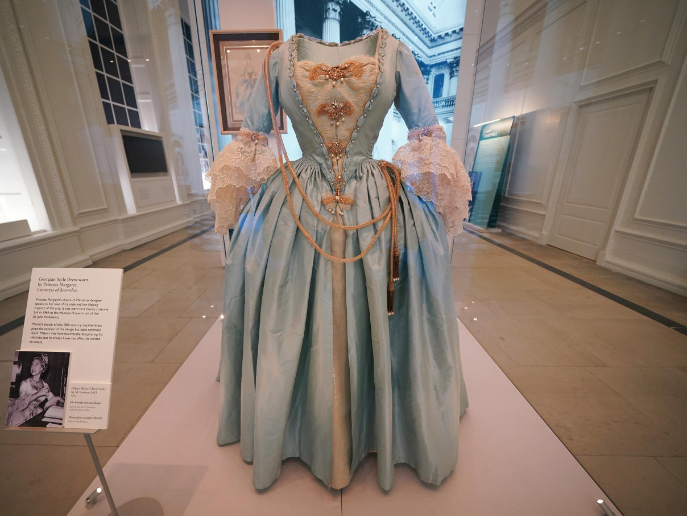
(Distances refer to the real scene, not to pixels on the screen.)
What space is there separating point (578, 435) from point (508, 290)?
1.66m

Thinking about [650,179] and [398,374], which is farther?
[650,179]

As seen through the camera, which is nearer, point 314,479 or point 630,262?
point 314,479

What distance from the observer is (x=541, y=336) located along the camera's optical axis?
2016 mm

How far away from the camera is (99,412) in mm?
668

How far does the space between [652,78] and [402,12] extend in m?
2.89

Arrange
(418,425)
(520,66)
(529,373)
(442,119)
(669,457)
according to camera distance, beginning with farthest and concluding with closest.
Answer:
(520,66) > (442,119) > (529,373) > (669,457) > (418,425)

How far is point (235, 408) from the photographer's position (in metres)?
1.14

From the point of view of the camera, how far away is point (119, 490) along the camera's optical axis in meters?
1.01

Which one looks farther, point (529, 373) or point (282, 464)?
point (529, 373)

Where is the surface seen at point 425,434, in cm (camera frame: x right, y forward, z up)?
(29, 98, -62)

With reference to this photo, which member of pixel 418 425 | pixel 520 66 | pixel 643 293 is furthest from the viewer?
pixel 520 66

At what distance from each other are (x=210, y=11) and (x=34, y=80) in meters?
2.21

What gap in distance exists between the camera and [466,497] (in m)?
1.00

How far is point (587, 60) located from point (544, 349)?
3840 millimetres

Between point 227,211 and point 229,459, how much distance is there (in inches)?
39.2

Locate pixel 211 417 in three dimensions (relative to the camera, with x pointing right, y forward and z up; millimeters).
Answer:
(-632, 1316, -762)

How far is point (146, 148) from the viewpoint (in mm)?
4046

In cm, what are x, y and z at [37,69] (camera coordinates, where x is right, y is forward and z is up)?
(-295, 265, 182)

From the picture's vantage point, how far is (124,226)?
12.2 feet

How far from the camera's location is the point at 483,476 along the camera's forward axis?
1069 millimetres

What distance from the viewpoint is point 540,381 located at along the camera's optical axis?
159 cm

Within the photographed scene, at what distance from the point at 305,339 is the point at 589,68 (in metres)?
4.81
